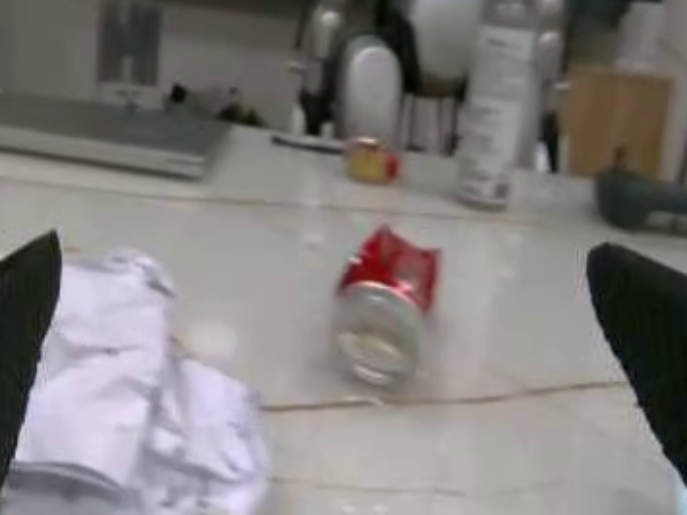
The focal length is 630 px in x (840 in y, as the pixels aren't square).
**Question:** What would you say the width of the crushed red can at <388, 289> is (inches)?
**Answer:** 1.8 inches

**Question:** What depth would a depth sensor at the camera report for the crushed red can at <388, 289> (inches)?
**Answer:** 12.4 inches

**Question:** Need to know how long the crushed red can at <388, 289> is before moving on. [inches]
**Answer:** 3.4 inches

